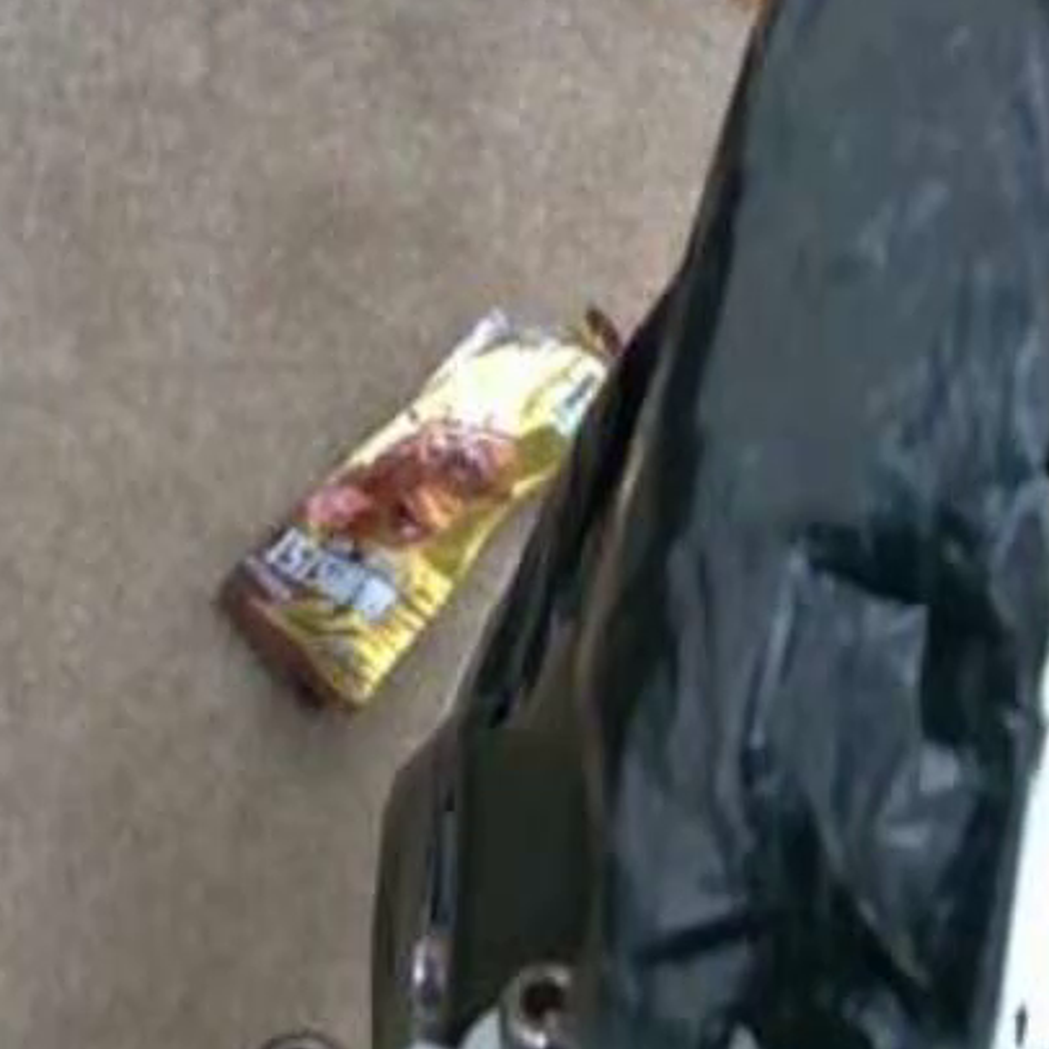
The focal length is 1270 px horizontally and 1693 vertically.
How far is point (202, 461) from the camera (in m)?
0.550
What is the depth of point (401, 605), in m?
0.536
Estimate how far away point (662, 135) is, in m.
0.687
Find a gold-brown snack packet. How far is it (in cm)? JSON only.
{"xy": [417, 502], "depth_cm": 55.8}
